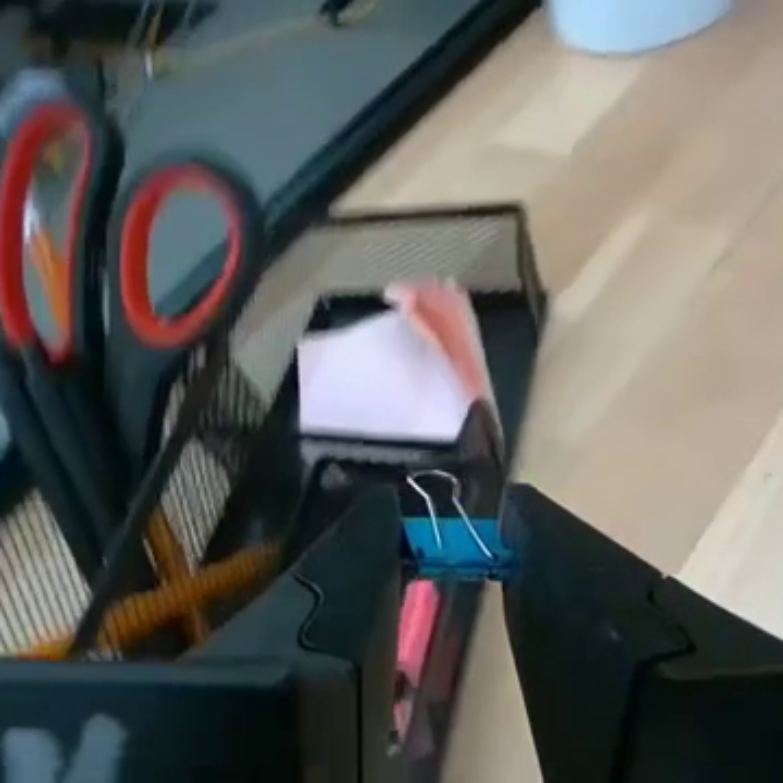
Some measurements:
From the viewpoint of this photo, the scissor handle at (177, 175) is 171 mm away.
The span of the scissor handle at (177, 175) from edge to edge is 38 mm.
